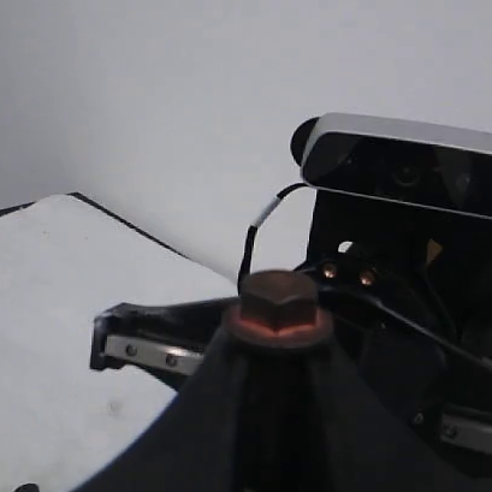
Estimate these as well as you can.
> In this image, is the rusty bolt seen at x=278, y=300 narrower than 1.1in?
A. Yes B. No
A. Yes
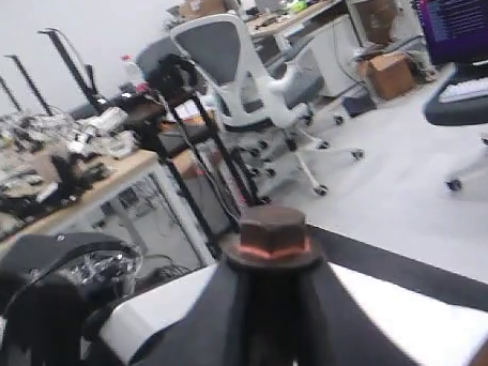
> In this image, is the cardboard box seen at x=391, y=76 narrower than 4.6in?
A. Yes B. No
B. No
